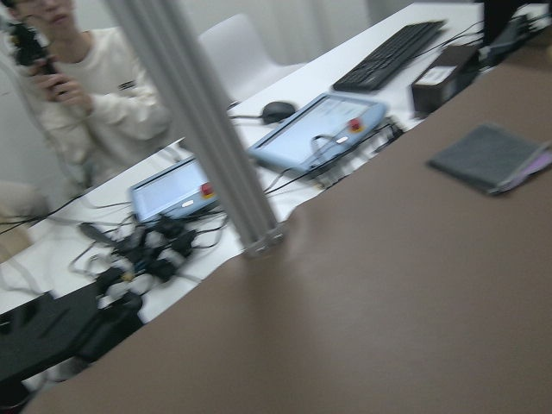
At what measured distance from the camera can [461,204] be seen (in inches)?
22.37

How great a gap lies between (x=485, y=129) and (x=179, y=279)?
0.564 meters

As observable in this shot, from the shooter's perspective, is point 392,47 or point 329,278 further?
point 392,47

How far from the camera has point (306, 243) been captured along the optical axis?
22.32 inches

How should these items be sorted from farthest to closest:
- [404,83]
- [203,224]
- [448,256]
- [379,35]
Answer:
[379,35] > [404,83] > [203,224] > [448,256]

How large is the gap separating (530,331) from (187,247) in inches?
20.26

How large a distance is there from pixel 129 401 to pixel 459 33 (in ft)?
3.820

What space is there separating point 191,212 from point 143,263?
174 mm

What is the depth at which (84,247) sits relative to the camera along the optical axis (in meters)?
0.853

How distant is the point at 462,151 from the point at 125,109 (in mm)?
889

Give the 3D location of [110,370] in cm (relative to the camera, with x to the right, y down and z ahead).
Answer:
(-18.9, 18.4, 45.6)

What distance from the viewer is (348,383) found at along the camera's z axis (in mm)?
388

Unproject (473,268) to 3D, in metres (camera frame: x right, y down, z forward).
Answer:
(0.234, 0.070, 0.475)

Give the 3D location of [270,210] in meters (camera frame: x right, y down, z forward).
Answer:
(-0.008, 0.002, 0.518)

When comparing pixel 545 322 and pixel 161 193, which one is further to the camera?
pixel 161 193

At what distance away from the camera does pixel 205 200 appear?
83.1 centimetres

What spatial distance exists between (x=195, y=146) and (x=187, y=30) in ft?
0.383

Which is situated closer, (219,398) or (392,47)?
(219,398)

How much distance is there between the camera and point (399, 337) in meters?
0.418

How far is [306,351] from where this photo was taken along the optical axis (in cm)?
42.5

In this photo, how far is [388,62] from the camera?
1.029 metres

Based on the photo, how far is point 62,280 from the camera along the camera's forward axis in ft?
2.599

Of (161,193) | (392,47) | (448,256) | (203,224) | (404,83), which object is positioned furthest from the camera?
(392,47)
